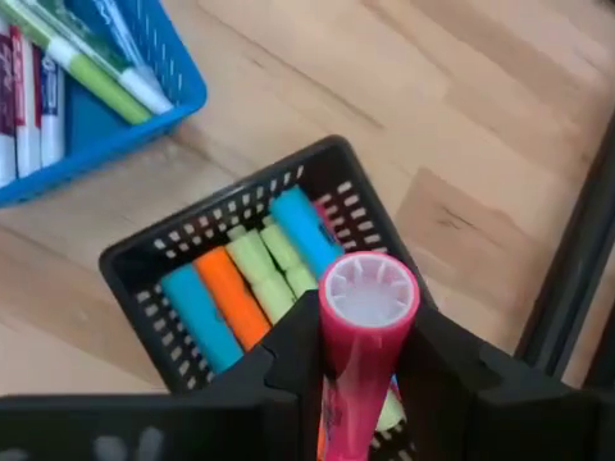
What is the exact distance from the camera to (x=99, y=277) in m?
0.210

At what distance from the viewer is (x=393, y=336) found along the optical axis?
79 mm

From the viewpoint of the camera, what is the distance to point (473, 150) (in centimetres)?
25.9

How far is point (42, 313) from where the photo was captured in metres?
0.203

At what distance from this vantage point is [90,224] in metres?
0.211

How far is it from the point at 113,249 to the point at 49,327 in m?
0.074

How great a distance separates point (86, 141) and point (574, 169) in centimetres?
29.6

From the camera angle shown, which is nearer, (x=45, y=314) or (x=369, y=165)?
(x=45, y=314)

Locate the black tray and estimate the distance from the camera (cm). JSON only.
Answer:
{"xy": [180, 261], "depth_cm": 19.2}

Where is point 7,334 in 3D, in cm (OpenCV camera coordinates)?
(-14.3, 5.0, 20.0)

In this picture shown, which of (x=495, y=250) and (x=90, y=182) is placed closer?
(x=90, y=182)

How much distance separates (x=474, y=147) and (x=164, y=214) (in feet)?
0.620

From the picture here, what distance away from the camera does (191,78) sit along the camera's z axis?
6.73 inches

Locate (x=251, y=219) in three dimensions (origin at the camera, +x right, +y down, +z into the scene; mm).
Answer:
(-26, -5, 200)

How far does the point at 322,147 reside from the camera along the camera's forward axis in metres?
0.180

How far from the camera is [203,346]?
18.3 cm

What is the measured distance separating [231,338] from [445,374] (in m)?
0.135

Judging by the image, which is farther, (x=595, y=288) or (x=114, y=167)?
(x=595, y=288)
